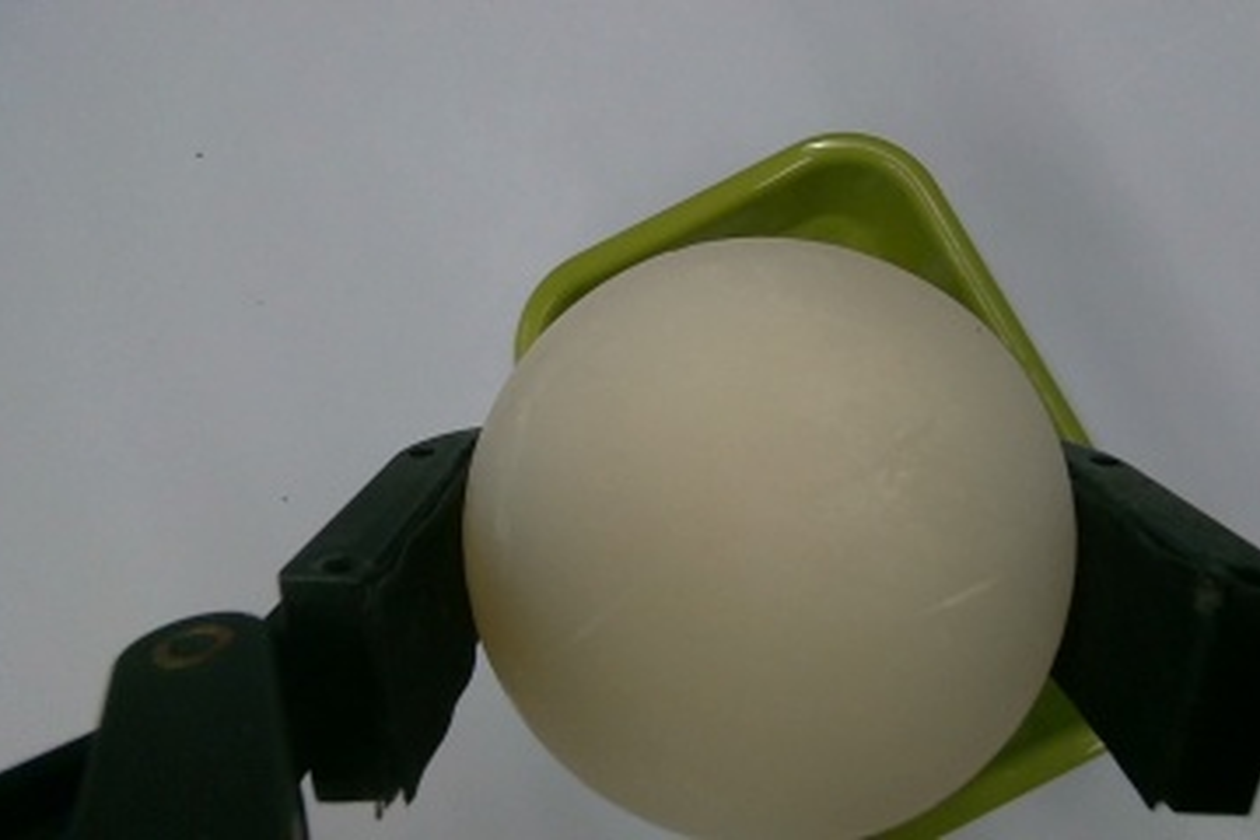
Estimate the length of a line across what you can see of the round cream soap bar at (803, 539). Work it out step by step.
Actual size ≈ 6.4 cm
Edge pixels: (467, 539), (1072, 539)
Apparent size = 1072 - 467 = 605 px
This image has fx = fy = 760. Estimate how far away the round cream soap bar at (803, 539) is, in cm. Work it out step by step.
Distance = focal length * actual size / apparent size = 760 * 6.4 / 605 = 8.0 cm
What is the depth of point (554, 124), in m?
0.197
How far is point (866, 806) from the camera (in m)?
0.077
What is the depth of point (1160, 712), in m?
0.071
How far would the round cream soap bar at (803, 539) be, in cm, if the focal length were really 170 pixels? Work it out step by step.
Distance = focal length * actual size / apparent size = 170 * 6.4 / 605 = 1.8 cm
